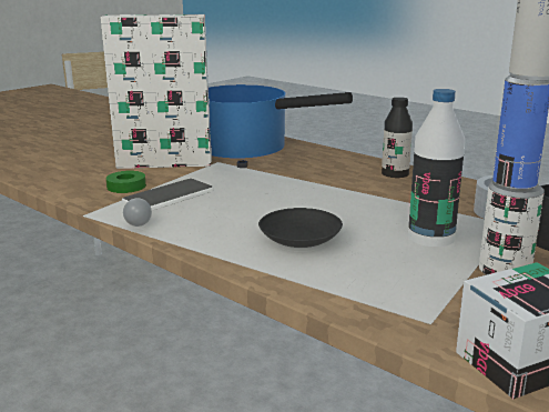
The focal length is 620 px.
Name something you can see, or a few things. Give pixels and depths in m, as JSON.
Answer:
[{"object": "phone", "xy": [172, 193], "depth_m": 1.071}, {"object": "bowl", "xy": [301, 227], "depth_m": 0.943}, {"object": "bottle", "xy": [397, 140], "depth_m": 1.140}]

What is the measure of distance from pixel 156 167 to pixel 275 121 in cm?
26.2

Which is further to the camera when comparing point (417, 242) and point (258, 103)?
point (258, 103)

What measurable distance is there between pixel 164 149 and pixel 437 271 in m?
0.620

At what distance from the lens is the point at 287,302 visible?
0.747 meters

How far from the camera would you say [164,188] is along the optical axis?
109.8 cm

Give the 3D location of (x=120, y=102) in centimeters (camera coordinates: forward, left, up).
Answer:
(118.1, 28.9, 19.4)

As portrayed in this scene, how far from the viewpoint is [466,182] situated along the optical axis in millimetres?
1139

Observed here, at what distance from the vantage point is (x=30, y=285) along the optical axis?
2.619 meters

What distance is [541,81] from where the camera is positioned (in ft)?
2.284

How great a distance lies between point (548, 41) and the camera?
2.220 ft

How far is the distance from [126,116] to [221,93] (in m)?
0.294

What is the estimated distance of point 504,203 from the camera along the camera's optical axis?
74.9cm

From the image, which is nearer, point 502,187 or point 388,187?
point 502,187

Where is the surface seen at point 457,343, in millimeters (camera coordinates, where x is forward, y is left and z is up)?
(641, -190, -143)

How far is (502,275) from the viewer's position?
62.3 centimetres

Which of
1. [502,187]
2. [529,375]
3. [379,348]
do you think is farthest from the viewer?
[502,187]

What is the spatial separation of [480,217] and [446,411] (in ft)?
3.528
